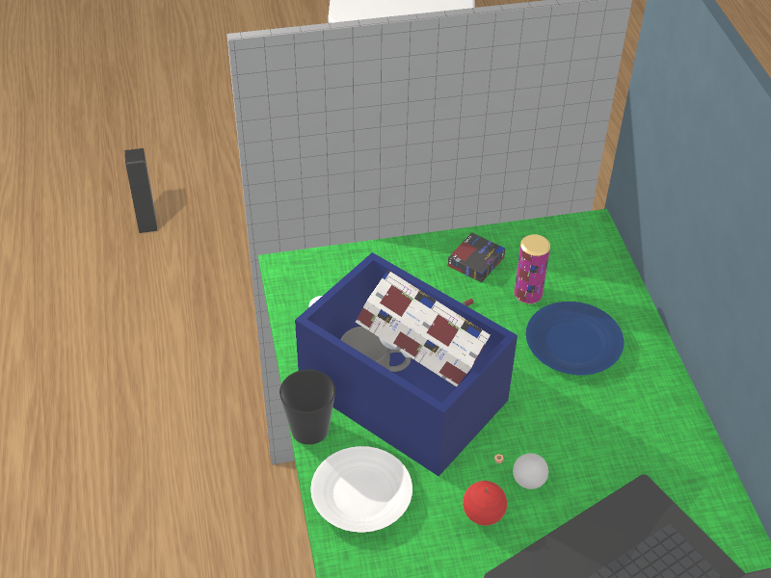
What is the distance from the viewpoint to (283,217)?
231.7cm

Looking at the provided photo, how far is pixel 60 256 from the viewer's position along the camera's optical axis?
11.181ft

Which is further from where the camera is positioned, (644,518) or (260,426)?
(260,426)

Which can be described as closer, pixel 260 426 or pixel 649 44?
pixel 649 44

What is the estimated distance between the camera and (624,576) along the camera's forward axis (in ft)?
5.74

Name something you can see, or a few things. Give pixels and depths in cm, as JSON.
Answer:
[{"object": "plate", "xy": [361, 488], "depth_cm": 186.0}, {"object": "ball", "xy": [530, 471], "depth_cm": 183.1}]

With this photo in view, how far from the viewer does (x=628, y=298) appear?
2160 millimetres

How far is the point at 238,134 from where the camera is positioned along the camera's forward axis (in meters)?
2.14

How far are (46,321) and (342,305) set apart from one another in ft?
5.04

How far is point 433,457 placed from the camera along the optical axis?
6.095 feet

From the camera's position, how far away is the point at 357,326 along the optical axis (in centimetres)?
205.1

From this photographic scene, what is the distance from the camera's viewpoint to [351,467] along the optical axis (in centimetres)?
188.5

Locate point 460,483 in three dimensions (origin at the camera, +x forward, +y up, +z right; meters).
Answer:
(1.875, -0.313, 0.120)

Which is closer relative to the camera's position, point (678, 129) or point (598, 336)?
point (678, 129)

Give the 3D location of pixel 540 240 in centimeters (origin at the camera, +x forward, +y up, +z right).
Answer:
(207.0, 8.7, 27.6)

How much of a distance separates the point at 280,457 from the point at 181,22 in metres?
1.99

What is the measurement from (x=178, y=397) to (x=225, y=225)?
0.66m

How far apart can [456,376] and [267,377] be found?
0.90 meters
